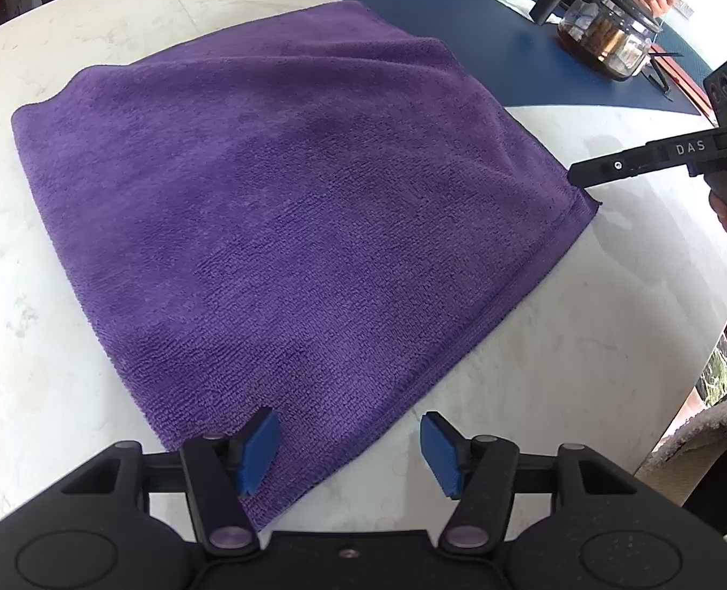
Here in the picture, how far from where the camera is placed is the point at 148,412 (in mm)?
149

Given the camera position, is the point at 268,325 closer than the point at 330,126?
Yes

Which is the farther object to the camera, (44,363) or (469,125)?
(469,125)

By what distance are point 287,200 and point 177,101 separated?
11.5 cm

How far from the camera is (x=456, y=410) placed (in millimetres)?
185

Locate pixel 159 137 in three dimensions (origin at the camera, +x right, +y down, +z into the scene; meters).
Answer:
(-0.121, -0.097, 0.208)

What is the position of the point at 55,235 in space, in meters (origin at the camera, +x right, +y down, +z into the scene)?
(-0.166, -0.036, 0.171)

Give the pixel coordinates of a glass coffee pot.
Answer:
[604,28]

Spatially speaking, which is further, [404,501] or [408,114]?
[408,114]

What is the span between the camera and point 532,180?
260 mm

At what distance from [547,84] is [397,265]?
33.0 centimetres

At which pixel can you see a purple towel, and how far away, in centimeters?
[286,215], 20.2 centimeters

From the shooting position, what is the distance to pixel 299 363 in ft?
0.572

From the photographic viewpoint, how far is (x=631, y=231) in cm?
28.8

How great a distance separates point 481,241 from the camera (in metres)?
0.224

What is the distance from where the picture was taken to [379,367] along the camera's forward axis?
181mm

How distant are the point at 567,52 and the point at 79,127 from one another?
22.97 inches

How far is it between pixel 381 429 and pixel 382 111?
0.200 meters

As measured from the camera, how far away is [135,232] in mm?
181
